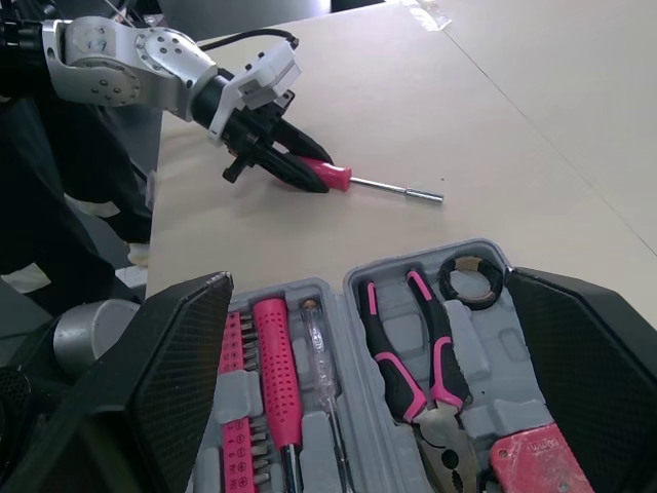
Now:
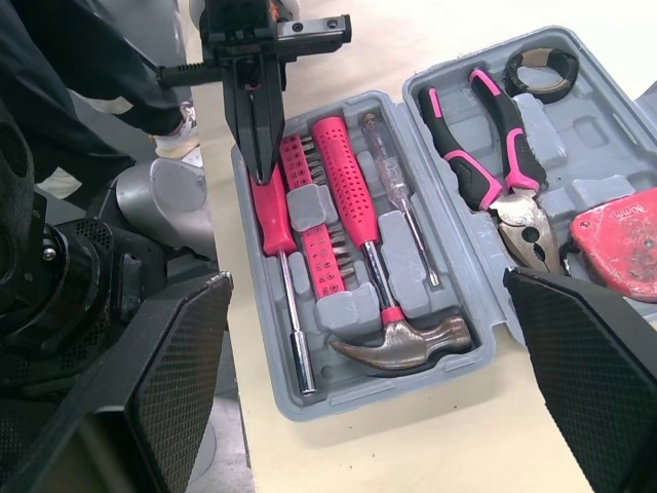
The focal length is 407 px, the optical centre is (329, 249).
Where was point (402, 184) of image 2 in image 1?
[331, 382]
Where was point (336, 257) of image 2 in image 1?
[253, 458]
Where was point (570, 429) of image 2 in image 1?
on the gripper
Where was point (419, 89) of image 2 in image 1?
[359, 281]
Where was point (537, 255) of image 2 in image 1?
[455, 484]
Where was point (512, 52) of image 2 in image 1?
[446, 257]
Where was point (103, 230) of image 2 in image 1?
[21, 386]
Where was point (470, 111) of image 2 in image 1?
[405, 307]
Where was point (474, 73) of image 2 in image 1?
[410, 274]
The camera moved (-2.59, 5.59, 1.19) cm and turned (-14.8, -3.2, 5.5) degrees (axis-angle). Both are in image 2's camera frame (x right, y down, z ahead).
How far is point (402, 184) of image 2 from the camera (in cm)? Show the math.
Same point in image 1: (331, 382)
Lens distortion: small
Corrected for the turn = (331, 382) rotated by (14.8, 3.2, -5.5) degrees = (360, 271)
Disparity in y = 271 - 184 = 87 px
Pixels from centre = 271 - 249 = 22 px
Depth = (focal length * move down - pixels from centre * move ahead) / disparity = (407 * 5.59 - 22 * 1.19) / 87 = (2275.13 - 26.18) / 87 = 2248.95 / 87 = 25.8 cm
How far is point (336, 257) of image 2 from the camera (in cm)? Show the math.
Same point in image 1: (253, 458)
Lens distortion: small
Corrected for the turn = (253, 458) rotated by (14.8, 3.2, -5.5) degrees = (296, 342)
Disparity in y = 342 - 257 = 85 px
Pixels from centre = 342 - 249 = 93 px
Depth = (focal length * move down - pixels from centre * move ahead) / disparity = (407 * 5.59 - 93 * 1.19) / 85 = (2275.13 - 110.67) / 85 = 2164.46 / 85 = 25.5 cm
